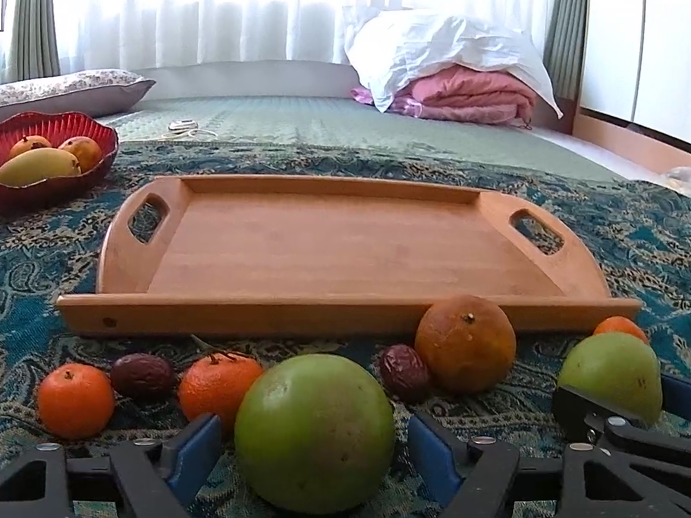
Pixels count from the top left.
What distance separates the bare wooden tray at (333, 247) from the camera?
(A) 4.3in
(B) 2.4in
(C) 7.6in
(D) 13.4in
(D) 13.4in
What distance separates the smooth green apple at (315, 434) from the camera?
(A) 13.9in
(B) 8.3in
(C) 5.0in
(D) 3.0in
(C) 5.0in
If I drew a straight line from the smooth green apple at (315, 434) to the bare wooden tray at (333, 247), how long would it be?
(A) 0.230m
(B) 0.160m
(A) 0.230m
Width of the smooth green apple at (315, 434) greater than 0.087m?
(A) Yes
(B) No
(B) No
